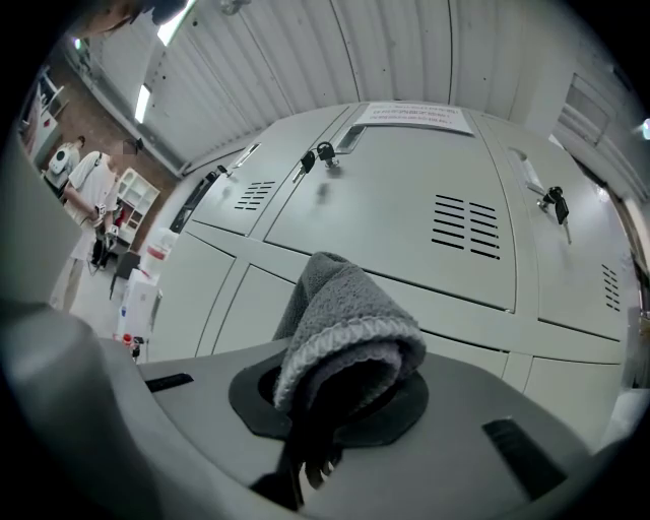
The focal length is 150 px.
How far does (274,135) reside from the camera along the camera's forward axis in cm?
34.4

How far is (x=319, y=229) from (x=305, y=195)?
2.43 inches

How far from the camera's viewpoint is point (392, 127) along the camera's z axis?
207 mm

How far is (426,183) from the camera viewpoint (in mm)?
143

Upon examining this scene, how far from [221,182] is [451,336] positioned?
19.70 inches

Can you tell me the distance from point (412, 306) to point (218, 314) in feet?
0.671

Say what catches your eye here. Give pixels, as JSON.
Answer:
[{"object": "cloth", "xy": [345, 326]}]

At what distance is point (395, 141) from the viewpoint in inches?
7.36

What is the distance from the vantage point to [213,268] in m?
0.190

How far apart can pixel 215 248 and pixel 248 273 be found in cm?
10.2

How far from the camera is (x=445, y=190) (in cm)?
13.2

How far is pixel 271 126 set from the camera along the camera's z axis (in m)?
0.411

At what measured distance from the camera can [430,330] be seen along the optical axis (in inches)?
3.64

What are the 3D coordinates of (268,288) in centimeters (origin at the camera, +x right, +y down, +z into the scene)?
(-6.2, 3.1, 14.7)

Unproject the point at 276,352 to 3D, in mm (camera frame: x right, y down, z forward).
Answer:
(-29, 53, 74)

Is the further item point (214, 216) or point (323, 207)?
point (214, 216)

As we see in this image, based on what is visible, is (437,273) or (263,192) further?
(263,192)

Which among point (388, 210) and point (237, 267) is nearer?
point (388, 210)
